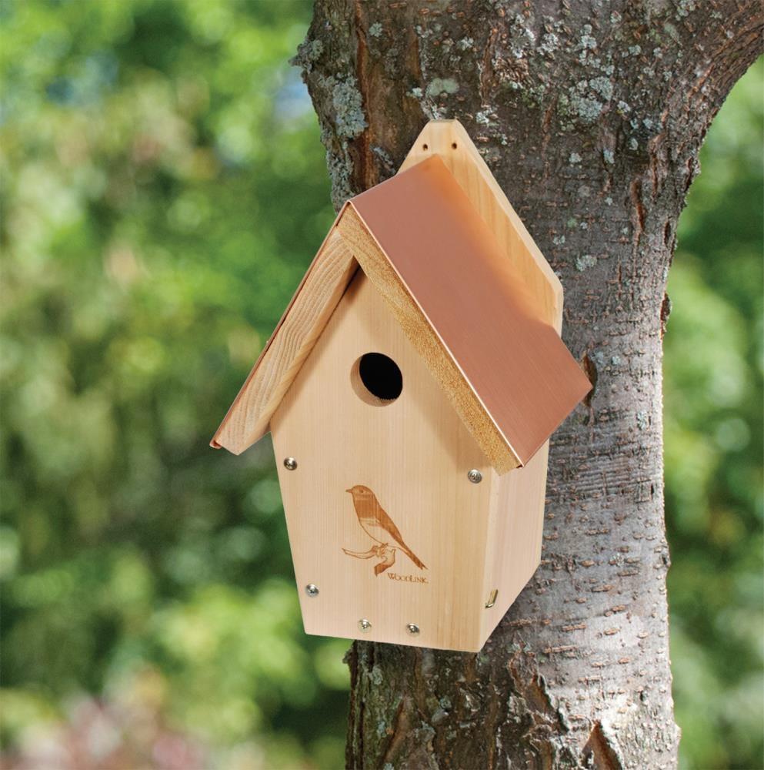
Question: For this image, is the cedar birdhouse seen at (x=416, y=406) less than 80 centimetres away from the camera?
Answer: No

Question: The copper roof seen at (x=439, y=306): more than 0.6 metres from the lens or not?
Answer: Yes

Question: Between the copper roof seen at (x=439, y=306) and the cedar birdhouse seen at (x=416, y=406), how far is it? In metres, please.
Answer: 0.080 metres

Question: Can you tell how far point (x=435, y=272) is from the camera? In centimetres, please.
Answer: 116.2 centimetres

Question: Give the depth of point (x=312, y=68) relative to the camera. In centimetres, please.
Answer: 128.9 centimetres

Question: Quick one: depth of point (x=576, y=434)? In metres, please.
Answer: 1.297 metres

